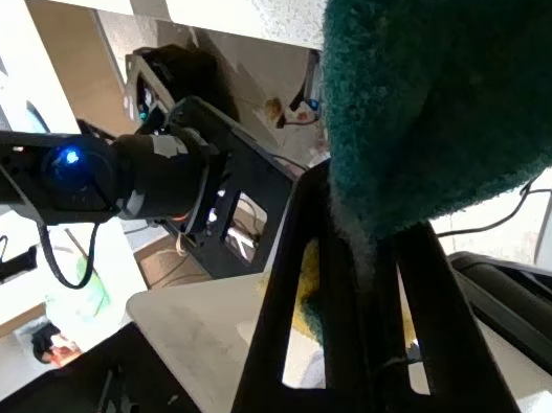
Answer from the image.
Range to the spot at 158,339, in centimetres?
34.9 centimetres.
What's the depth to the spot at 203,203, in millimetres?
682 millimetres.
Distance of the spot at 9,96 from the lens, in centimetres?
146.0 centimetres.
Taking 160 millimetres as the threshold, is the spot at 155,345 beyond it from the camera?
Yep.
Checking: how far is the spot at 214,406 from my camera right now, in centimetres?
31.5 centimetres.
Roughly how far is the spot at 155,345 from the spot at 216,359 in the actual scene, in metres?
0.032 metres.
